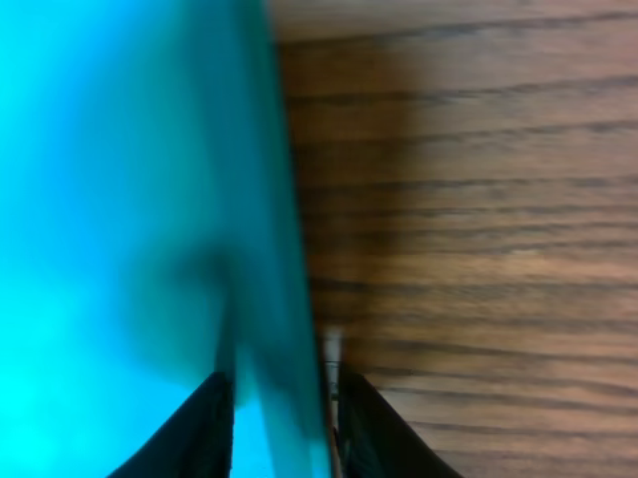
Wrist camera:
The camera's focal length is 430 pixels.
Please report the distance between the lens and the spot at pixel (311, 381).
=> 98 millimeters
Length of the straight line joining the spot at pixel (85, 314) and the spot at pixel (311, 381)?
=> 52 millimeters
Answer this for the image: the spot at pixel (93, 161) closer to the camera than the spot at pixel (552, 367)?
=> yes
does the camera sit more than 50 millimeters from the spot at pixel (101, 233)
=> yes
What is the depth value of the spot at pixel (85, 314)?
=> 89 millimeters
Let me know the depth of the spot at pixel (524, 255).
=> 89 millimeters
